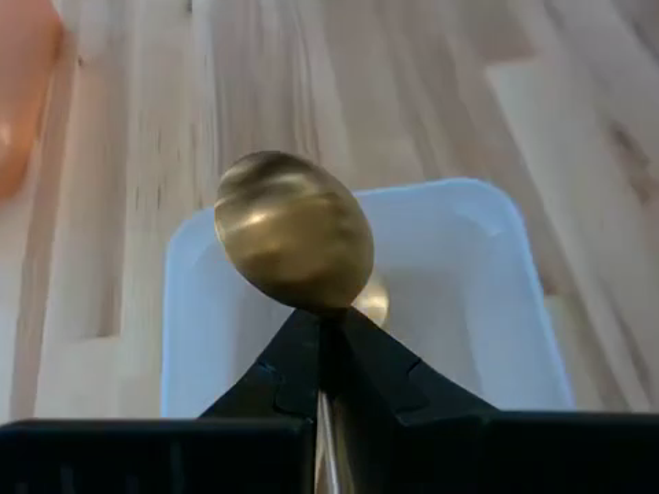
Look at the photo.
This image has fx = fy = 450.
[request] Tell me the width of the gold spoon near x=294, y=232 in the real world. [mm]
[reply] 33 mm
[request] So how far away from us is the gold spoon near x=294, y=232 in this picture? [mm]
[reply] 86 mm
